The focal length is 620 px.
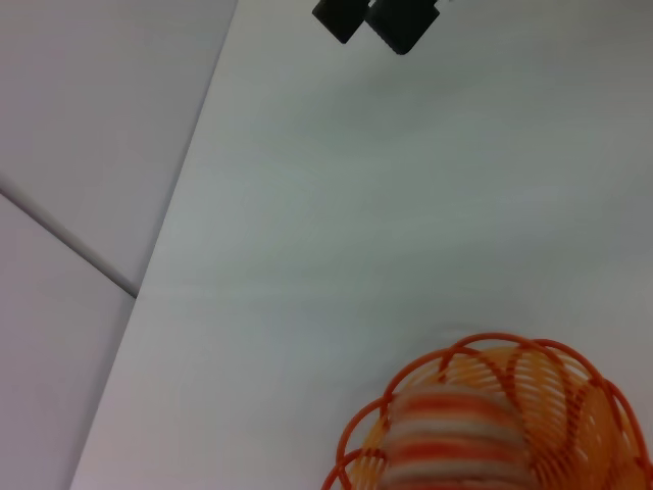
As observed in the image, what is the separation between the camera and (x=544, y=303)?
1.054 feet

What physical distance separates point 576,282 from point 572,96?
0.134 meters

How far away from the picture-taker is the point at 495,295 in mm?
334

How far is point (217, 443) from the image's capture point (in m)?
0.350

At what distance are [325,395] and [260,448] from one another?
4.5cm

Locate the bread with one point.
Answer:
(456, 444)

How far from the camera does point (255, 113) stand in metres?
0.512

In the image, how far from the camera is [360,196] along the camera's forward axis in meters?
0.414

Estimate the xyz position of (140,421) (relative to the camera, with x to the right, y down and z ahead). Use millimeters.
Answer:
(-109, 105, 380)

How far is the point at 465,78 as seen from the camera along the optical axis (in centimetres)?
43.8

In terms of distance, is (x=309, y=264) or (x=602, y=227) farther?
(x=309, y=264)

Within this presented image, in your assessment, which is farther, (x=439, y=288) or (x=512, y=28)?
(x=512, y=28)

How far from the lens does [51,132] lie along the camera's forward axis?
0.392m

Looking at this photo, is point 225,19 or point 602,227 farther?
point 225,19

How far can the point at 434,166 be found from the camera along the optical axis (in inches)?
15.86

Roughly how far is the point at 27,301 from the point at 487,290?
262mm

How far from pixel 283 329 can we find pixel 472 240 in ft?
0.408

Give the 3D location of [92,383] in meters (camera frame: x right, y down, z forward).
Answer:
(-0.147, 0.087, 0.404)
